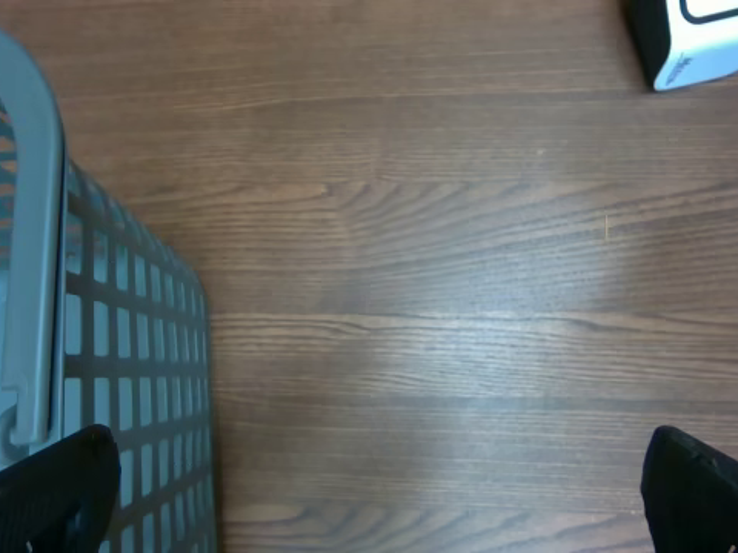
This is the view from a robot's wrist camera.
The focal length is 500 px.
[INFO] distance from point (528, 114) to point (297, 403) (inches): 13.4
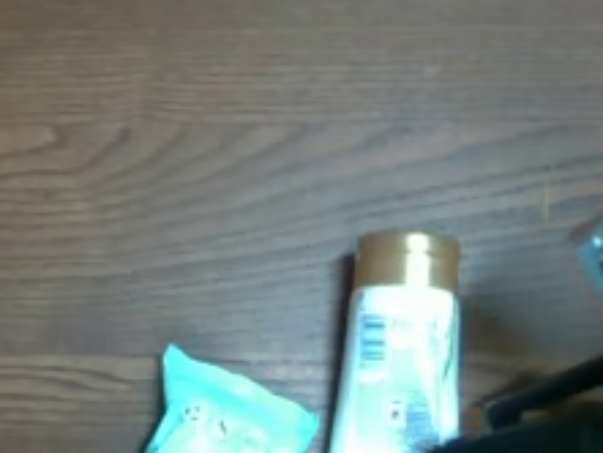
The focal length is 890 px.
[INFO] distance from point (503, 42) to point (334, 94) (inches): 3.7
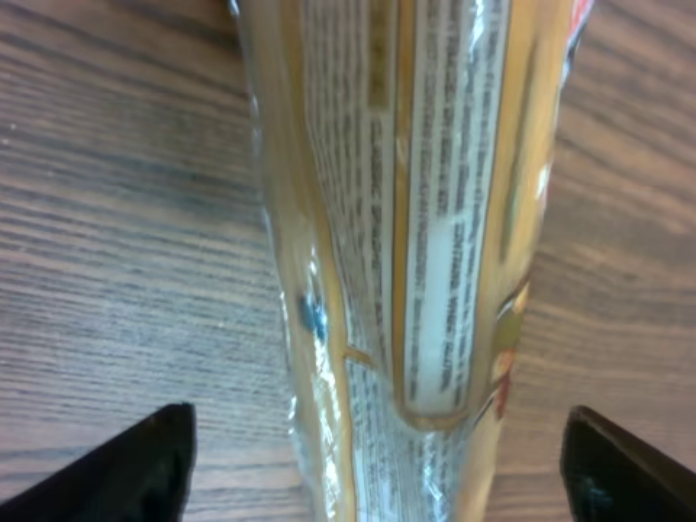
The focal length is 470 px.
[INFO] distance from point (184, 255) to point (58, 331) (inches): 1.7
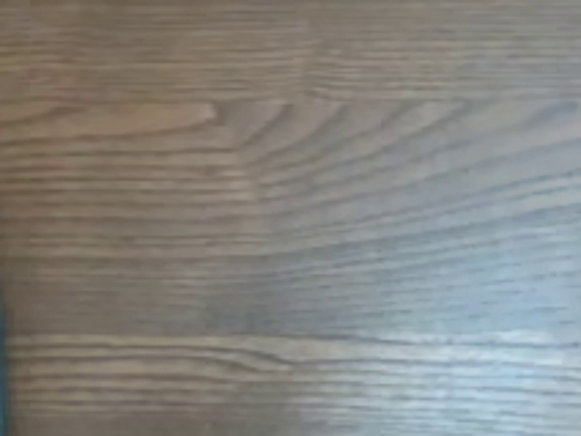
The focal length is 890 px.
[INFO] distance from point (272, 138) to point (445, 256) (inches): 4.2
